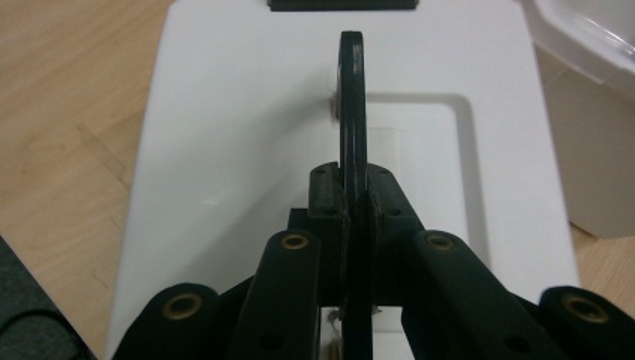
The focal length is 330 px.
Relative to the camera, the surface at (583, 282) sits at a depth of 0.24 metres.
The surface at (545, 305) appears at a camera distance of 0.06 metres.
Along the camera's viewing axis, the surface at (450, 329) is 0.06 metres out.
